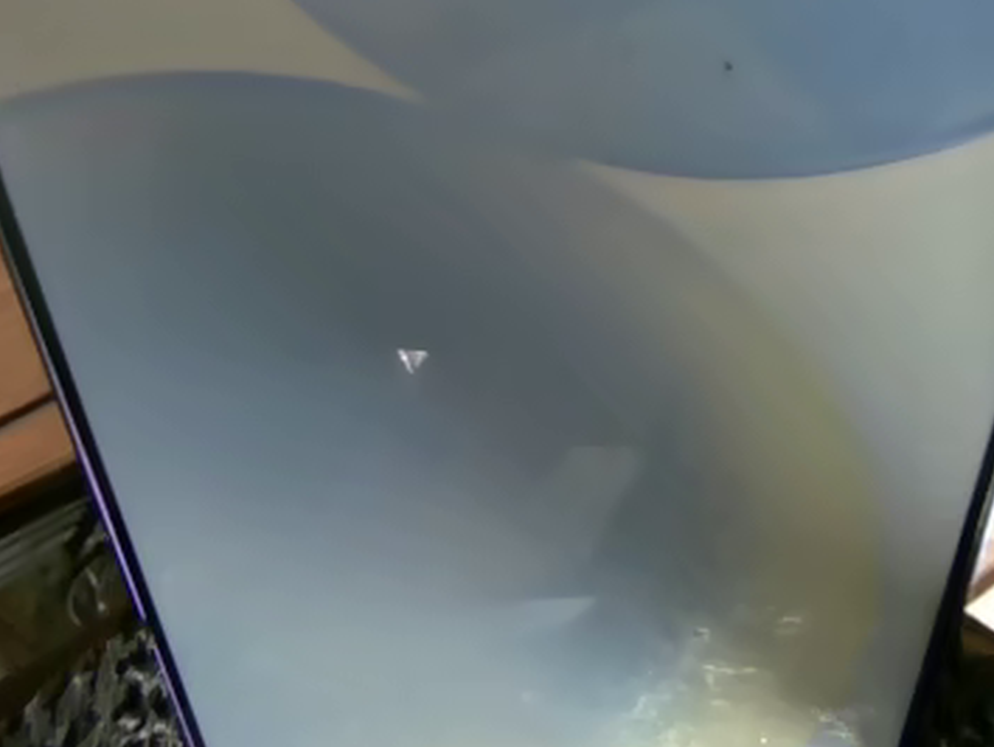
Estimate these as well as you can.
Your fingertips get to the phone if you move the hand 0 cm to the left, 6 cm up and 1 cm back.
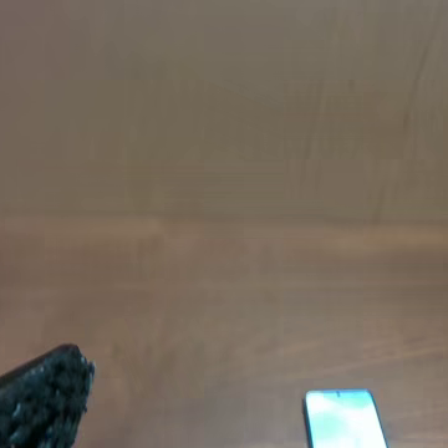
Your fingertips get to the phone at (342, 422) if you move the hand 6 cm to the right, 29 cm down and 21 cm forward.
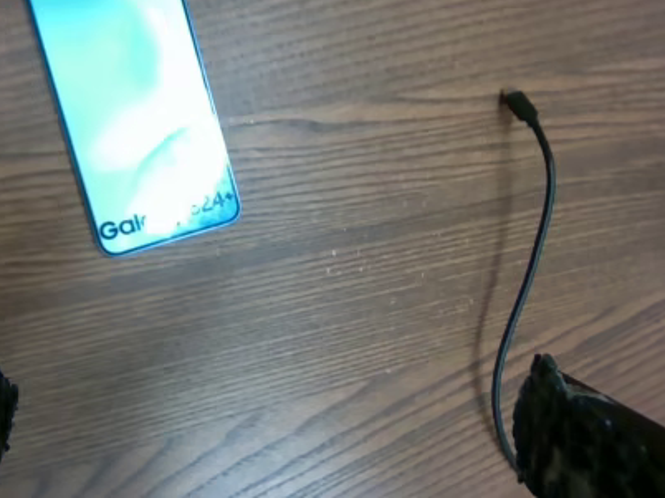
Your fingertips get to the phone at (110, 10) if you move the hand 8 cm to the left, 4 cm up and 21 cm forward.
